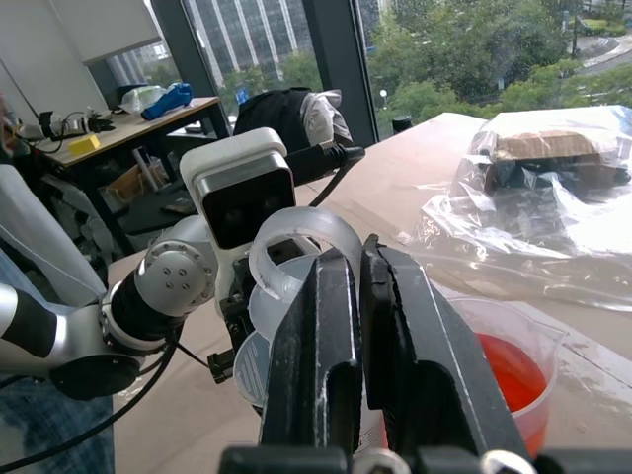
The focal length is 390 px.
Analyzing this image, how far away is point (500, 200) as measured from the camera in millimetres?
446

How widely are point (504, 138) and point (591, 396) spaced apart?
30.9 centimetres

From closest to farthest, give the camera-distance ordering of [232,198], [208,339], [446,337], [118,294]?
[446,337] → [232,198] → [118,294] → [208,339]

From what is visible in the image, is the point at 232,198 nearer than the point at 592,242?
Yes

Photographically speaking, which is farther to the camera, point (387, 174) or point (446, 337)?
point (387, 174)

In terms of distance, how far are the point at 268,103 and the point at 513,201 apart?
0.783 metres

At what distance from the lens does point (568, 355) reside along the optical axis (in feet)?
1.036

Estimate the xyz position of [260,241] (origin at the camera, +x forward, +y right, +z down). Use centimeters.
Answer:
(12.4, -1.6, 0.1)

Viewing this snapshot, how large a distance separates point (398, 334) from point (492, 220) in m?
0.412

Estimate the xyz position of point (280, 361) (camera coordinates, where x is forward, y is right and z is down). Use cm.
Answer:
(6.4, -0.5, 2.0)

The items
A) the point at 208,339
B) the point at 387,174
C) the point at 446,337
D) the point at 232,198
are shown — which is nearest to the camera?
the point at 446,337

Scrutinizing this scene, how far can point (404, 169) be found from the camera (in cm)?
68.1

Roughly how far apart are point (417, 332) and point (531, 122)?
53.2cm

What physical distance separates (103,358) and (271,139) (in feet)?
0.785

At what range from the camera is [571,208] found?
397mm

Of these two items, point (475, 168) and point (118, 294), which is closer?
point (118, 294)

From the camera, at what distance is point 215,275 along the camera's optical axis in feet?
0.885

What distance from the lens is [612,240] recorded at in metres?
0.354

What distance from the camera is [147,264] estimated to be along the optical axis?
278mm

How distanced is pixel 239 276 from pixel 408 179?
1.658 feet

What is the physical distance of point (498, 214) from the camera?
17.13 inches

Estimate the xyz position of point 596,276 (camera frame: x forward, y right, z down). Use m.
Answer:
(0.345, 0.258, 0.035)

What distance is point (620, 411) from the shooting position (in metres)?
0.272
